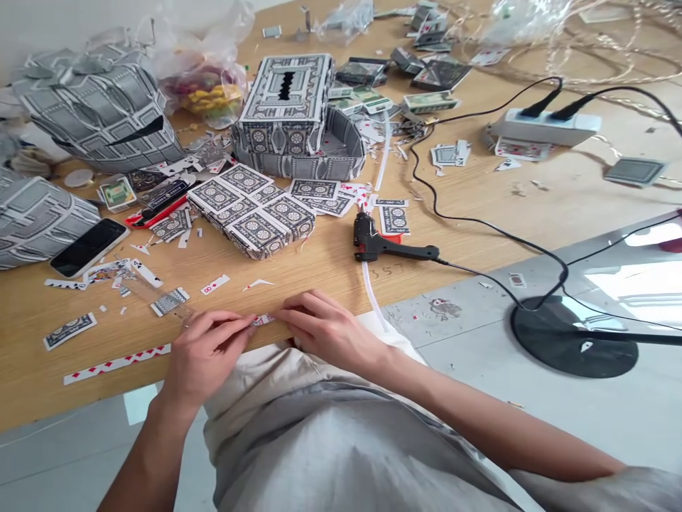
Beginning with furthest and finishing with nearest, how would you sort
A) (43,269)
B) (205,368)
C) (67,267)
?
(67,267) > (43,269) > (205,368)

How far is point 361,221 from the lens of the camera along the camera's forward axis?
365 millimetres

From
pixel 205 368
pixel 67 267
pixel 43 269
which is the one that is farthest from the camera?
pixel 67 267

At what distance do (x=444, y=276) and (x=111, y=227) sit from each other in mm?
614

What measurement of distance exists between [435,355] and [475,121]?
1.051m

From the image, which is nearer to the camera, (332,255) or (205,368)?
(205,368)

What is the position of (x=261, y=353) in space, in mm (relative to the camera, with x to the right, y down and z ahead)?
(-154, 257, 415)

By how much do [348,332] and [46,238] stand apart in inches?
19.98

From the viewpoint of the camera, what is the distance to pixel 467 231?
0.425 m

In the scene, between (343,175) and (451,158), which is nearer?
(343,175)

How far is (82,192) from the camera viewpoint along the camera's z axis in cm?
32.7

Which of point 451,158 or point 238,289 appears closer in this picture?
point 238,289

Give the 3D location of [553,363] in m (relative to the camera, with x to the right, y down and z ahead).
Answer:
(0.779, 0.561, 1.203)

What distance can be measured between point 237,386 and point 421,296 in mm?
966

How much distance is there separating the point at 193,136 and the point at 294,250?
1.474ft

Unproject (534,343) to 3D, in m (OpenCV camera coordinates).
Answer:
(0.729, 0.470, 1.211)

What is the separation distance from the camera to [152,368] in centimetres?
24.6

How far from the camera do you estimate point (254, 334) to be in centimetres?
28.8

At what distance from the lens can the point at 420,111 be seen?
52.4cm

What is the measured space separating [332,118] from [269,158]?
0.181m

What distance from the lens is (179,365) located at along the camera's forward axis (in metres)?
0.204

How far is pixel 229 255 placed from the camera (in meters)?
0.334

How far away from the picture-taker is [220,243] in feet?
1.116
